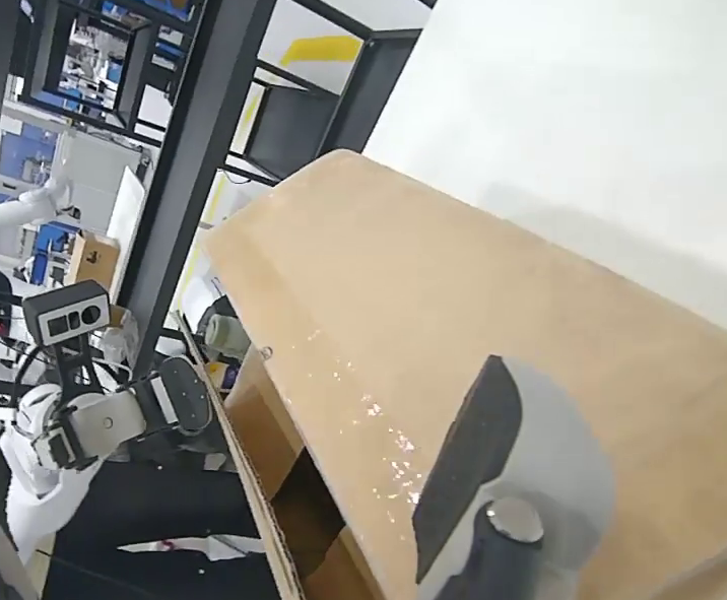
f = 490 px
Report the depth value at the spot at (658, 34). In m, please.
0.369

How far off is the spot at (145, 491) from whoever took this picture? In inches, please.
30.2

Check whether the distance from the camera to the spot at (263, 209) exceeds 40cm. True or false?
false

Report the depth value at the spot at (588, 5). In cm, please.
42.0

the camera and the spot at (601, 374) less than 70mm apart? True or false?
false

